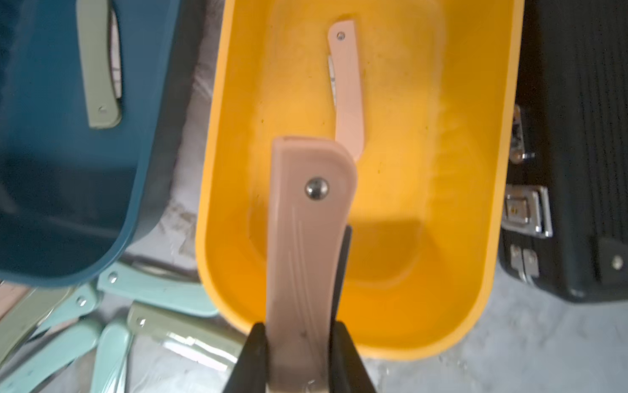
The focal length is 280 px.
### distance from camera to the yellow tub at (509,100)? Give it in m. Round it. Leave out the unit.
0.16

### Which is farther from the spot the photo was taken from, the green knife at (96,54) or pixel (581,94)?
green knife at (96,54)

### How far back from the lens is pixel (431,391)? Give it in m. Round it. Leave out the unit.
0.23

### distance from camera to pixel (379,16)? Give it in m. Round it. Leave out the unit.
0.21

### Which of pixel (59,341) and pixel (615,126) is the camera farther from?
pixel (59,341)

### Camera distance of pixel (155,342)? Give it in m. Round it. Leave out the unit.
0.22

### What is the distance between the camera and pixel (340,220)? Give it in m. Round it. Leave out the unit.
0.07

